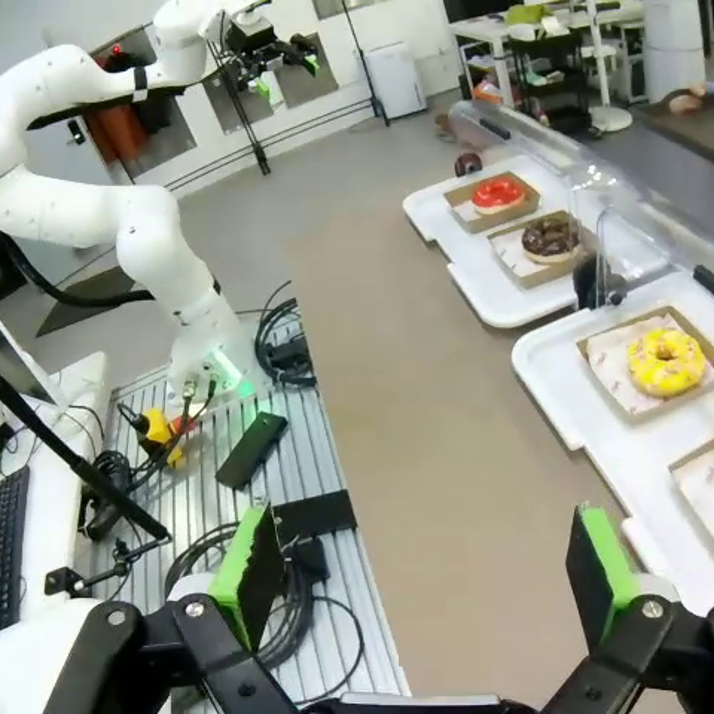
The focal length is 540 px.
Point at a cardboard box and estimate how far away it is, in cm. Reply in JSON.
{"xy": [476, 223], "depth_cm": 88.3}
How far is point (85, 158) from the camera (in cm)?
331.4
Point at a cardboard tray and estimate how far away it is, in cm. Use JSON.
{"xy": [711, 353], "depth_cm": 56.1}
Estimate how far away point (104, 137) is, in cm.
340.7
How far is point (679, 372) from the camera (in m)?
0.547
